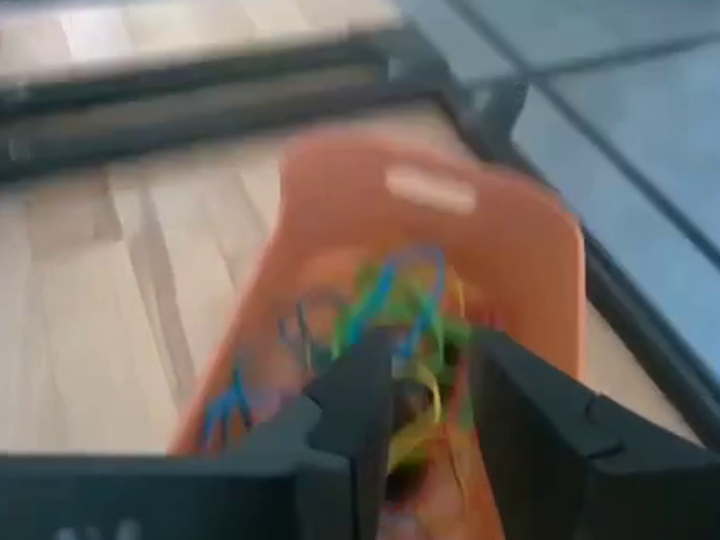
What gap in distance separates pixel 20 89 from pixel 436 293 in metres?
0.280

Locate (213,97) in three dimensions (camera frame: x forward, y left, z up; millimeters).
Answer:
(362, 99, 117)

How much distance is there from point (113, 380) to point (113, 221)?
10.0cm

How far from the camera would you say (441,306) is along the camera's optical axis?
0.274 metres

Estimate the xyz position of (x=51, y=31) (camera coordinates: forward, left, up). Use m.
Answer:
(0.396, 0.229, 0.177)

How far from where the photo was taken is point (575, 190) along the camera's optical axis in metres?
1.564

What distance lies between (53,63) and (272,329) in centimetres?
27.1

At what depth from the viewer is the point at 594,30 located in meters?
2.164

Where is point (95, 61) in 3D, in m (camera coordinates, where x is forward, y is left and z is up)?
(0.383, 0.190, 0.150)

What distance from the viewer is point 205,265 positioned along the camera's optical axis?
11.83 inches

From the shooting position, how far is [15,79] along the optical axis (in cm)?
33.1

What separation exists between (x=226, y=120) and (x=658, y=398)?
1.020ft

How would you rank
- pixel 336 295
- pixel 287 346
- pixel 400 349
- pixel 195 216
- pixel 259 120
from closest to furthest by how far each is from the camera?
pixel 400 349 < pixel 287 346 < pixel 336 295 < pixel 195 216 < pixel 259 120

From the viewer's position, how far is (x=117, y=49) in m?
0.394

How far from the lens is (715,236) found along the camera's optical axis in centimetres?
153.8

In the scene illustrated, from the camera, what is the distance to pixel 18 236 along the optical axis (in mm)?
294

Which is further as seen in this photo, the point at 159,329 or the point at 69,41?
the point at 69,41

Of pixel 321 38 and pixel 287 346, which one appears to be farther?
pixel 321 38

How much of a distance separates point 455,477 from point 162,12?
409 millimetres

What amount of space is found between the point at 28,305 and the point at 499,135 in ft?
1.001

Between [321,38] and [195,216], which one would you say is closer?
[195,216]

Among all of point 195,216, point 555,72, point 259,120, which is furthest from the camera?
point 555,72

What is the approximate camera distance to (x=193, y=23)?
0.426 meters
